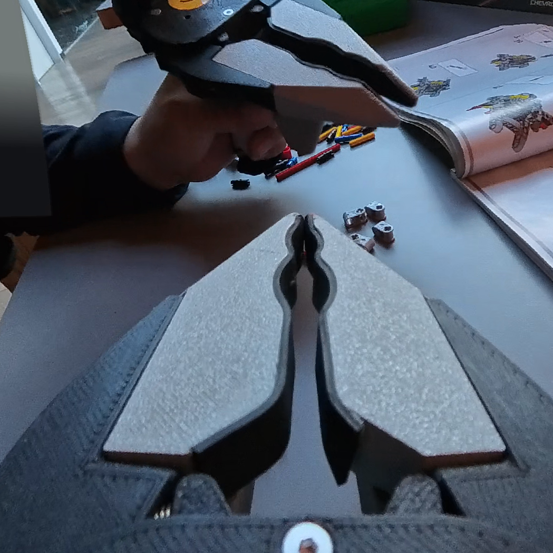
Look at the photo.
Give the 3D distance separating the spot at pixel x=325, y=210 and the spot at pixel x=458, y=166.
Approximately 3.7 in
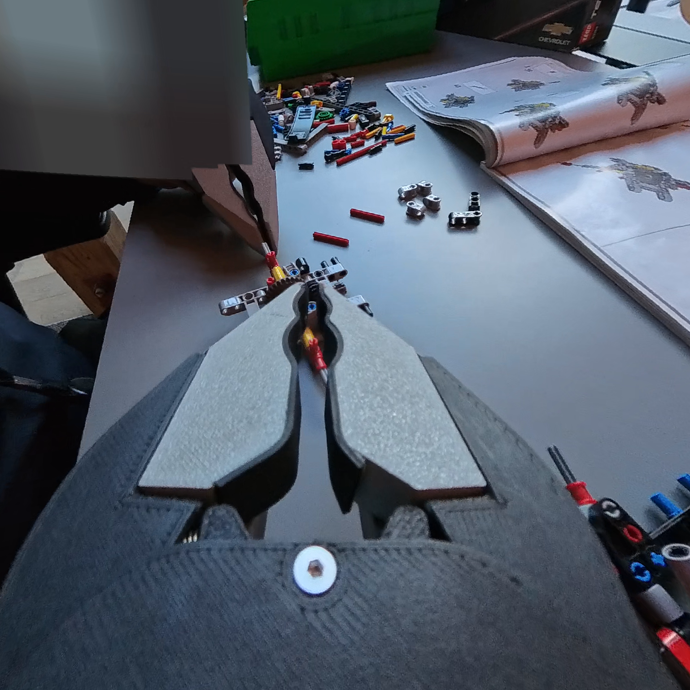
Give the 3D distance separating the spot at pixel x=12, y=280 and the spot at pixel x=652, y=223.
Approximately 80.2 in
